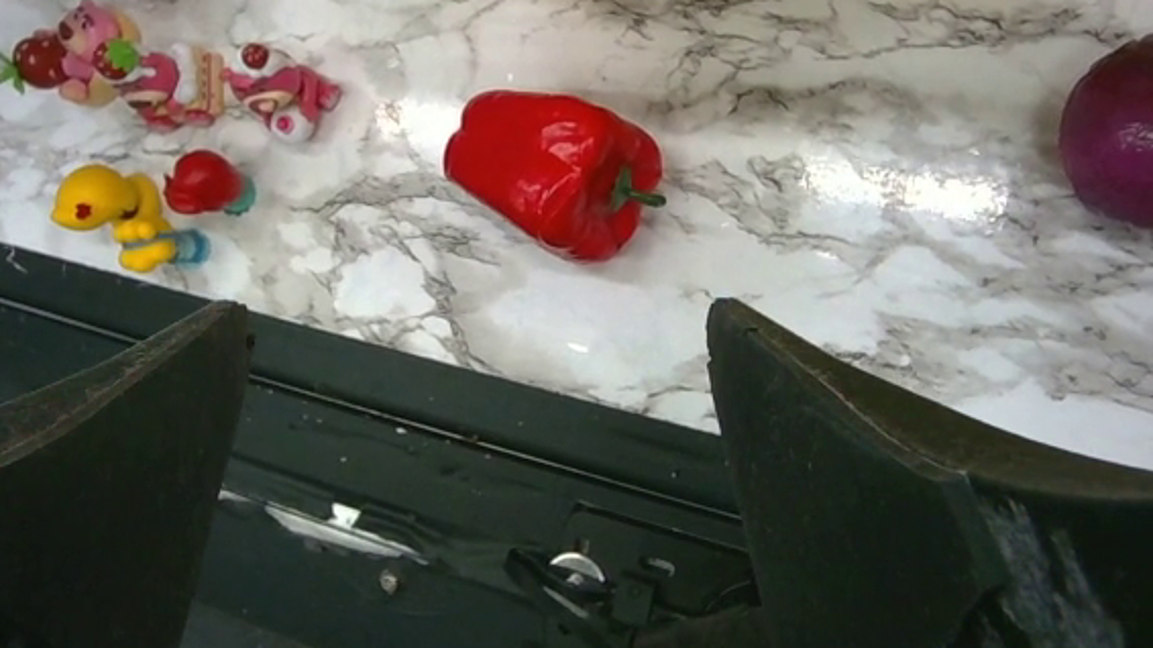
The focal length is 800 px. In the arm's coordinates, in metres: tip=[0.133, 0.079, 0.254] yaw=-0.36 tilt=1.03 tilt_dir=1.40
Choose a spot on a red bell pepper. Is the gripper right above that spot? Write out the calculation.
Red bell pepper: at (557, 164)
Where the gripper would land: (653, 315)
Gap right in the image: about -0.028 m
Gap up in the image: about 0.063 m
Image right, in the arm's axes = (cos(yaw), sin(yaw)) = (cos(-0.36), sin(-0.36)) = (0.936, -0.352)
Image up, in the arm's axes = (-sin(yaw), cos(yaw)) = (0.352, 0.936)
Move = gap right * image right + gap up * image up = -0.028 * (0.936, -0.352) + 0.063 * (0.352, 0.936) = (-0.004, 0.069) m
New position = tip + move = (0.133, 0.079) + (-0.004, 0.069) = (0.129, 0.148) m
Length of the move = sqrt((-0.004)^2 + 0.069^2) = 0.069 m
Lined up (within 0.02 m)? 0.069 >= 0.02, so no
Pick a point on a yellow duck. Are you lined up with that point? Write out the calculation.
Yellow duck: at (96, 196)
Where the gripper would land: (653, 315)
Gap right in the image: about -0.291 m
Gap up in the image: about 0.068 m
Image right, in the arm's axes = (cos(yaw), sin(yaw)) = (cos(-0.36), sin(-0.36)) = (0.936, -0.352)
Image up, in the arm's axes = (-sin(yaw), cos(yaw)) = (0.352, 0.936)
Move = gap right * image right + gap up * image up = -0.291 * (0.936, -0.352) + 0.068 * (0.352, 0.936) = (-0.248, 0.166) m
New position = tip + move = (0.133, 0.079) + (-0.248, 0.166) = (-0.115, 0.245) m
Length of the move = sqrt((-0.248)^2 + 0.166^2) = 0.298 m
Lined up (within 0.02 m)? 0.298 >= 0.02, so no
